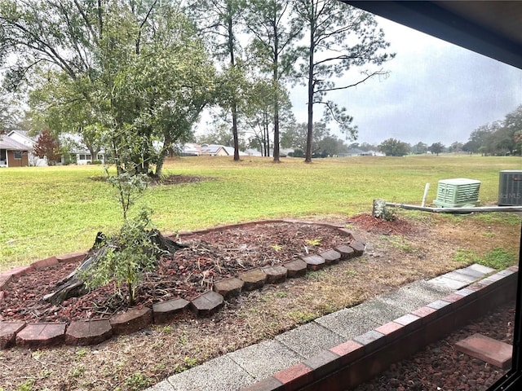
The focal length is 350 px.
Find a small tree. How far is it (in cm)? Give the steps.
Pixel: (125, 243)
Opposite edges: (118, 290), (138, 174)
Apparent span = √((138 - 118)² + (290 - 174)²) = 118 px
True span ≈ 95.5 cm
Distance = focal length × true span / apparent span = 350 × 95.5 / 118 = 283.3 cm
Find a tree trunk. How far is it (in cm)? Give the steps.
Pixel: (92, 259)
Opposite edges: (43, 296), (164, 236)
Apparent span = √((164 - 43)² + (296 - 236)²) = 135 px
True span ≈ 118.3 cm
Distance = focal length × true span / apparent span = 350 × 118.3 / 135 = 306.7 cm
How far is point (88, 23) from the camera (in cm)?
253.4
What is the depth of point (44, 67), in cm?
256.6
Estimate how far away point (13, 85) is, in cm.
246.6
